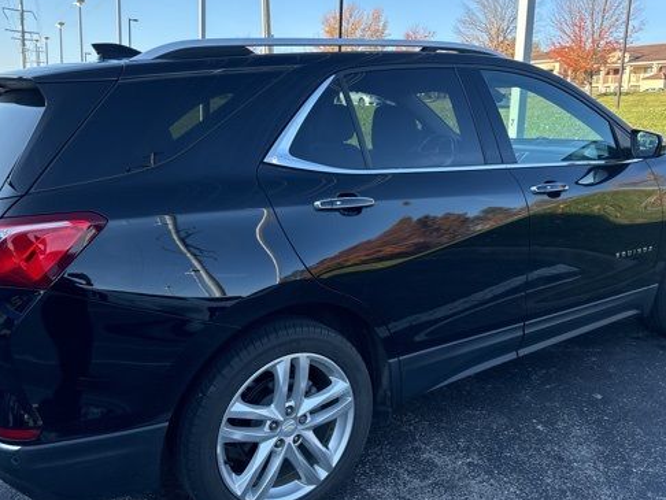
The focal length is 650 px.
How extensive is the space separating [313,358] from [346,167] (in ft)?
2.44

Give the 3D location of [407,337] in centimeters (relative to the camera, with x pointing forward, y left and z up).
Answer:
(272, -31, -37)

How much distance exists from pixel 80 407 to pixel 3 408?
217 millimetres

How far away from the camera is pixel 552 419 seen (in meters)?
3.24

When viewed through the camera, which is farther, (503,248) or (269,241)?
(503,248)

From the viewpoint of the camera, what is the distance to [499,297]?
2978mm

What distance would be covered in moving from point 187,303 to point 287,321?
0.41 metres

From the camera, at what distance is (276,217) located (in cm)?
230

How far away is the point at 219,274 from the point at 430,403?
5.71 feet

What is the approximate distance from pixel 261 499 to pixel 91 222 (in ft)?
3.93

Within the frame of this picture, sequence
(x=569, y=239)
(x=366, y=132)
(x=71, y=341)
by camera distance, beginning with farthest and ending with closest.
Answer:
(x=569, y=239), (x=366, y=132), (x=71, y=341)

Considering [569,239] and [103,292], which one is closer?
[103,292]

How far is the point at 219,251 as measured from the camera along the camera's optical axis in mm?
2174

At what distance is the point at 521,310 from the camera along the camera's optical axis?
10.1 feet

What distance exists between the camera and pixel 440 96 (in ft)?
9.84

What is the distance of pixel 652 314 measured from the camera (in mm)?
4050

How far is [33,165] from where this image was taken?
208 cm

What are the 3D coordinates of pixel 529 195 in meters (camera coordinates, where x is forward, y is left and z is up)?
(3.02, -0.93, 0.26)

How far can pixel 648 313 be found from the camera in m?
3.97

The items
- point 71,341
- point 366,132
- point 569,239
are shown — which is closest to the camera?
point 71,341

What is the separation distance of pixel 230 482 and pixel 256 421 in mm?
233

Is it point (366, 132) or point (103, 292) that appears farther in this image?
point (366, 132)

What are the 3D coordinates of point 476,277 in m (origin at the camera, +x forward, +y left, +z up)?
(2.86, -0.63, -0.12)
